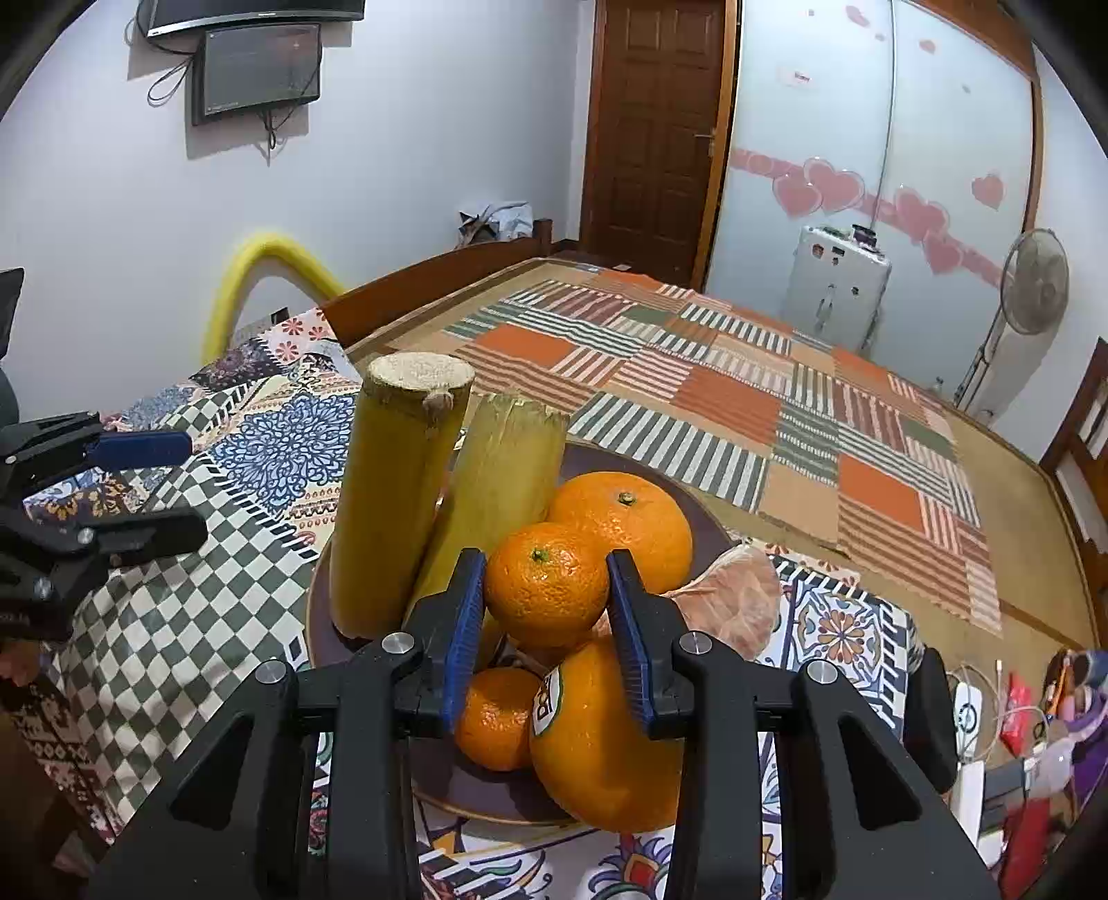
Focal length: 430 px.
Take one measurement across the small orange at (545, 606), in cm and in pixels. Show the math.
Real size ≈ 3.5 cm
Edge pixels: (543, 653), (551, 522)
Size in the image = √((551 − 543)² + (653 − 522)²) = 131 px
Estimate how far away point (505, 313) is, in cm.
91.3
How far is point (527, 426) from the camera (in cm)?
14.9
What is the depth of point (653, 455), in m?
0.573
